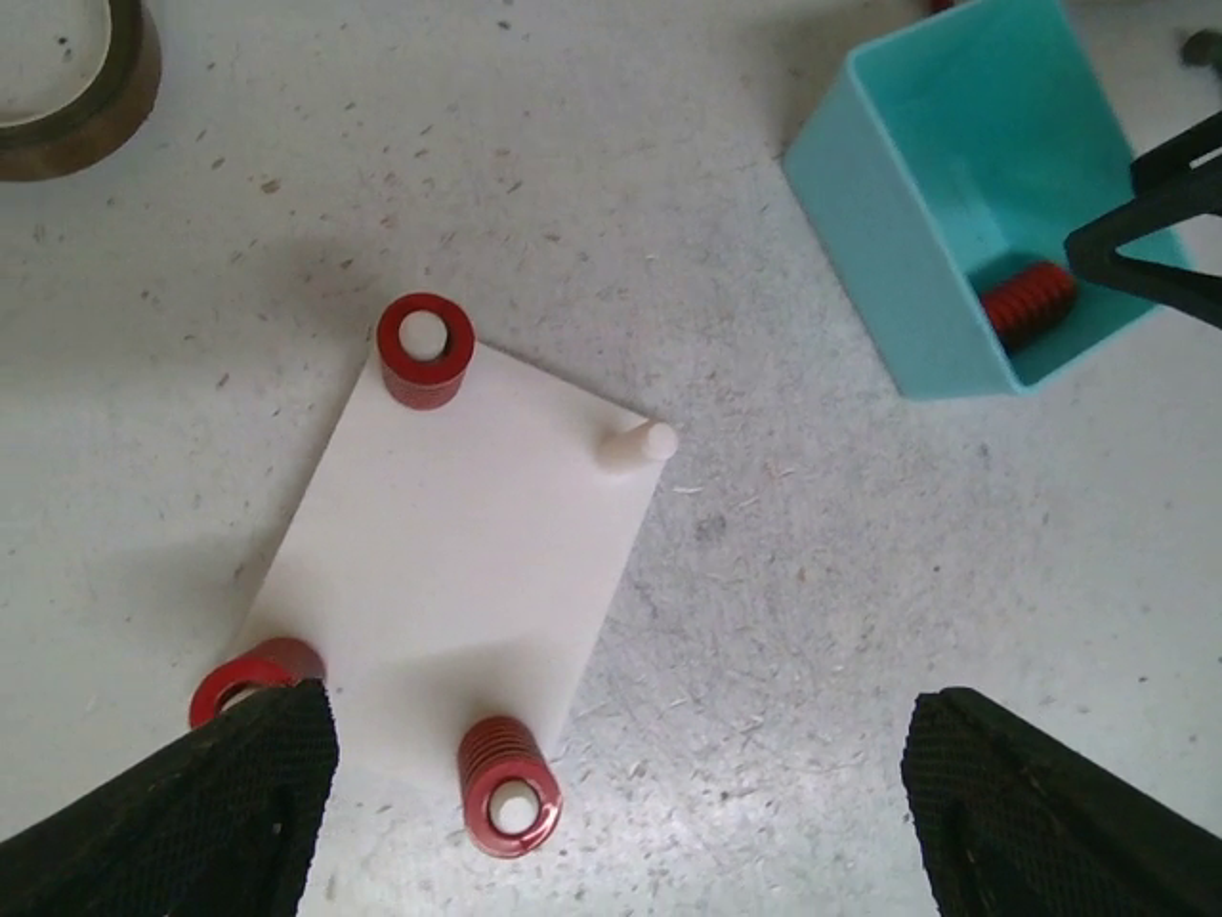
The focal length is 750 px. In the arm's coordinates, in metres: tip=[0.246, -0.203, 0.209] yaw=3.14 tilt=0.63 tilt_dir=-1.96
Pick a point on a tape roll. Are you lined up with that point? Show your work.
Tape roll: at (52, 144)
Where the gripper would land, going straight down: (494, 623)
Offset right in the picture ≈ -0.154 m
Offset up in the picture ≈ 0.166 m
Picture right, in the arm's axes = (cos(yaw), sin(yaw)) = (cos(3.14), sin(3.14)) = (-1.000, 0.002)
Picture up, in the arm's axes = (-sin(yaw), cos(yaw)) = (-0.002, -1.000)
Move = offset right * picture right + offset up * picture up = -0.154 * (-1.000, 0.002) + 0.166 * (-0.002, -1.000) = (0.154, -0.166) m
New position = tip + move = (0.246, -0.203) + (0.154, -0.166) = (0.400, -0.369) m
Distance to move = sqrt(0.154^2 + (-0.166)^2) = 0.226 m
Lined up (within 0.02 m)? 0.226 >= 0.02, so no
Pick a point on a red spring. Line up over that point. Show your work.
Red spring: at (1037, 297)
Where the gripper would land, going straight down: (494, 623)
Offset right in the picture ≈ 0.239 m
Offset up in the picture ≈ 0.139 m
Picture right, in the arm's axes = (cos(yaw), sin(yaw)) = (cos(3.14), sin(3.14)) = (-1.000, 0.002)
Picture up, in the arm's axes = (-sin(yaw), cos(yaw)) = (-0.002, -1.000)
Move = offset right * picture right + offset up * picture up = 0.239 * (-1.000, 0.002) + 0.139 * (-0.002, -1.000) = (-0.239, -0.139) m
New position = tip + move = (0.246, -0.203) + (-0.239, -0.139) = (0.007, -0.342) m
Distance to move = sqrt((-0.239)^2 + (-0.139)^2) = 0.276 m
Lined up before the move (within 0.02 m)? 0.276 >= 0.02, so no
